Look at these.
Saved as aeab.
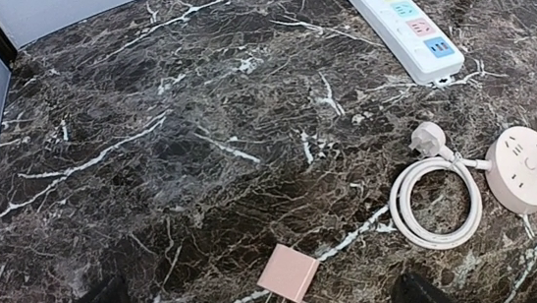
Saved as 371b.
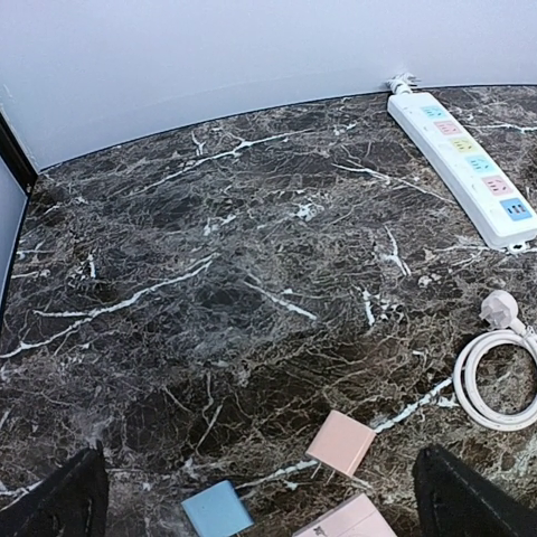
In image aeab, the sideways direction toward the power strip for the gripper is right.
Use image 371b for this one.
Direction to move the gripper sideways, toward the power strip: right.
